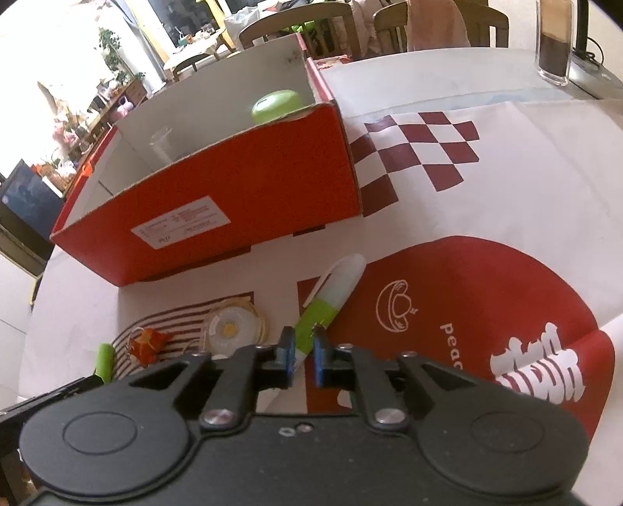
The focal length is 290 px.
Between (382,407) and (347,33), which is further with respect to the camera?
(347,33)

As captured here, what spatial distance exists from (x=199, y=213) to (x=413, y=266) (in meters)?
0.159

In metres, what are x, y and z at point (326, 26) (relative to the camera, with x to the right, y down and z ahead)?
(0.108, -1.293, 1.159)

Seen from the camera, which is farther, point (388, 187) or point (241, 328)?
point (388, 187)

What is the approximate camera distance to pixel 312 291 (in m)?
0.194

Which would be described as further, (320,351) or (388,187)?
(388,187)

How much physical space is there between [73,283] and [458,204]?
1.622 ft

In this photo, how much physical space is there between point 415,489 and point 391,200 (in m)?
0.213

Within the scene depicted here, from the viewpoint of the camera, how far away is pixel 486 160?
22.0 cm

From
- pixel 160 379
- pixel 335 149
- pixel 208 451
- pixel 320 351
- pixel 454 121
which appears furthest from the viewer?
pixel 454 121

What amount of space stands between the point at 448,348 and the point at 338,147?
14.1cm

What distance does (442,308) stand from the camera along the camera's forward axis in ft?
0.560

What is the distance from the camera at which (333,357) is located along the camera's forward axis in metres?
0.101

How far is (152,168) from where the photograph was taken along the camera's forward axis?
1.240ft

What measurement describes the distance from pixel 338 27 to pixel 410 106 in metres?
1.420

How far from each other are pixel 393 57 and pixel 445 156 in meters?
0.290

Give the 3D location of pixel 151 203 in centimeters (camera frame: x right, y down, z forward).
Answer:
(-11.0, -4.5, 18.3)

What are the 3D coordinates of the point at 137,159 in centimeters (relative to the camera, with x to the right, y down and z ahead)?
(-24.6, -15.7, 35.0)

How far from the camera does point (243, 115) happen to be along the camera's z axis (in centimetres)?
33.5

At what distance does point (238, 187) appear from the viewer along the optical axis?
186 millimetres

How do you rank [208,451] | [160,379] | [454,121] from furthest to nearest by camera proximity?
[454,121]
[160,379]
[208,451]

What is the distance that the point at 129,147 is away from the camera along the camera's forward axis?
334mm

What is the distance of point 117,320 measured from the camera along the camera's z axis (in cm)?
26.3
